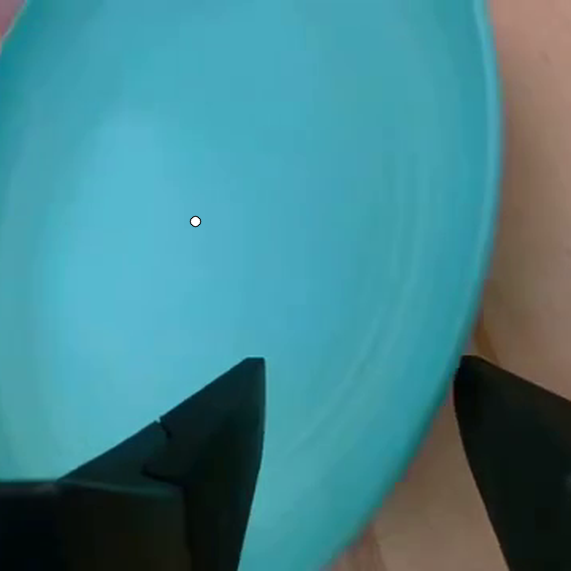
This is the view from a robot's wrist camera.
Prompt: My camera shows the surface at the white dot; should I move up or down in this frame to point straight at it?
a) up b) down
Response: a

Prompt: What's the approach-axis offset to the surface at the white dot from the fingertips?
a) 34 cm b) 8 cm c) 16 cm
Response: b

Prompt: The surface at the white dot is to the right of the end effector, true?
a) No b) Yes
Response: a

